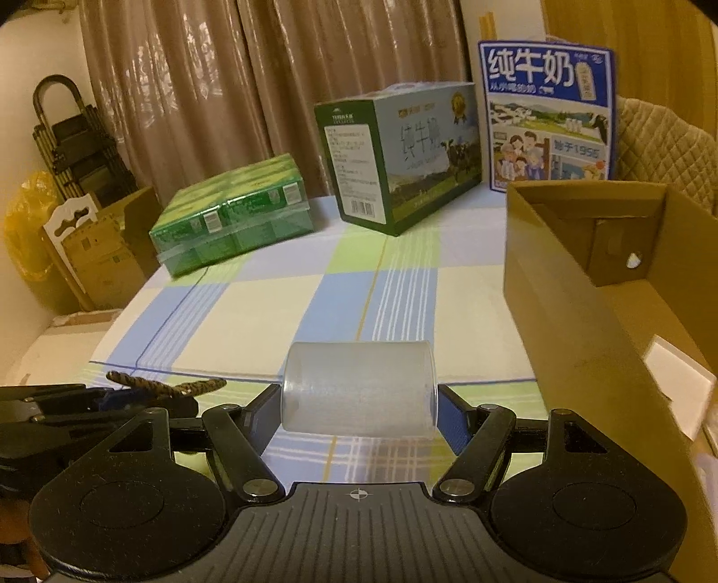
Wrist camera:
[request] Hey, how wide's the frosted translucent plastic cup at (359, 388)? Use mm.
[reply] The span of the frosted translucent plastic cup at (359, 388) from edge to edge is 42 millimetres.
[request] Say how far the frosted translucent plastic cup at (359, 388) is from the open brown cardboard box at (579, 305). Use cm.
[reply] Measured in 3D, the distance from the frosted translucent plastic cup at (359, 388) to the open brown cardboard box at (579, 305) is 13.0 centimetres.
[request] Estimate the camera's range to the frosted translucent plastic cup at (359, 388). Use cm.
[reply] The frosted translucent plastic cup at (359, 388) lies at roughly 13.4 centimetres from the camera.
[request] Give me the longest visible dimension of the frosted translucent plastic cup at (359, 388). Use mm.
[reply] Measured along its longest side, the frosted translucent plastic cup at (359, 388) is about 63 millimetres.
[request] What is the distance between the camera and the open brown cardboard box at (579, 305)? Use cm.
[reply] The range from the camera to the open brown cardboard box at (579, 305) is 15.9 centimetres.
